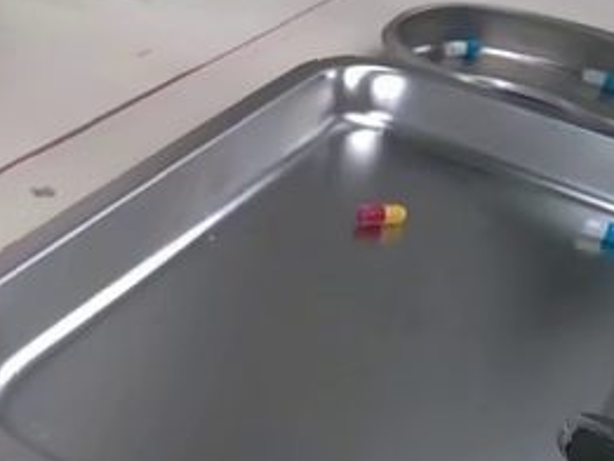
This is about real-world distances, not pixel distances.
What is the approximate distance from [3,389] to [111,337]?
0.04 meters

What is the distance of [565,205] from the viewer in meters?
0.42

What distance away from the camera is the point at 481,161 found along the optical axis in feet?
1.45

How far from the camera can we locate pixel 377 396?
0.30m

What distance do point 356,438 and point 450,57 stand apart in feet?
1.02

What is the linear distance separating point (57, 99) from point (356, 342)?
20.3cm

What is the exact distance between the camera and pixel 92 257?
31.9 centimetres

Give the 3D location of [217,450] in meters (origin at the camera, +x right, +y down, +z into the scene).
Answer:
(-0.026, 0.065, 0.267)

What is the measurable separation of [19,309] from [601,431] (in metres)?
0.23

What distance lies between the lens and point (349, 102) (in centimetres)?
45.8

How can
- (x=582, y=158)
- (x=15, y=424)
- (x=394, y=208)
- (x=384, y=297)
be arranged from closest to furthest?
(x=15, y=424) → (x=384, y=297) → (x=394, y=208) → (x=582, y=158)

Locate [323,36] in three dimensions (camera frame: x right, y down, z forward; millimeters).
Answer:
(8, -106, 541)

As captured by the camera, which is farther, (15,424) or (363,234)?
(363,234)

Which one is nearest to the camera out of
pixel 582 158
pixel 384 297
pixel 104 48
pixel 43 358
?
pixel 43 358

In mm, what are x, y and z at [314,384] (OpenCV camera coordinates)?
(2, 50, 299)

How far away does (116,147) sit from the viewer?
0.41 metres

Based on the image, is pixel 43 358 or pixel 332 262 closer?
pixel 43 358

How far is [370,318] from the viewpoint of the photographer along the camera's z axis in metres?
0.33

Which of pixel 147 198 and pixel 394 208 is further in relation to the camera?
pixel 394 208

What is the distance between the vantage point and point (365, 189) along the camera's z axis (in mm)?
409

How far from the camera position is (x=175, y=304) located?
1.059 ft

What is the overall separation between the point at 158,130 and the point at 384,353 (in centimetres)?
16.6

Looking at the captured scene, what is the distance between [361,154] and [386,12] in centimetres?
17.4
